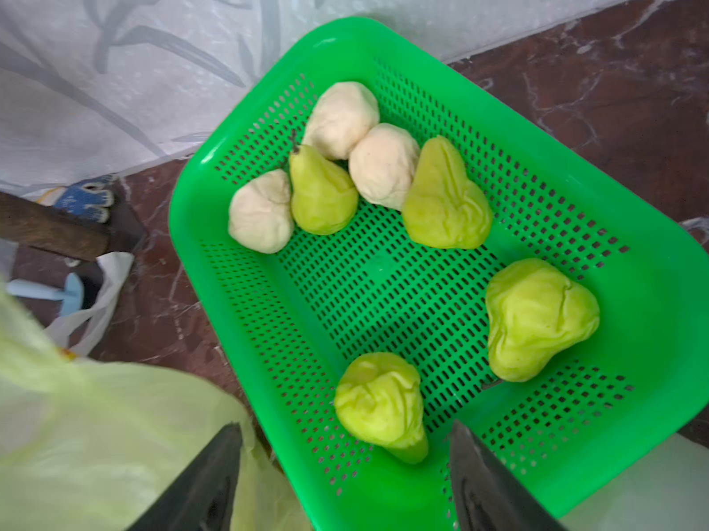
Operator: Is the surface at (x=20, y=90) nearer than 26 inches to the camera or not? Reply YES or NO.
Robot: YES
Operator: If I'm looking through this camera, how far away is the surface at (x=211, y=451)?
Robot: Approximately 3.0 inches
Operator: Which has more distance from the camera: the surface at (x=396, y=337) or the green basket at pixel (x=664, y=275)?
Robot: The surface at (x=396, y=337)
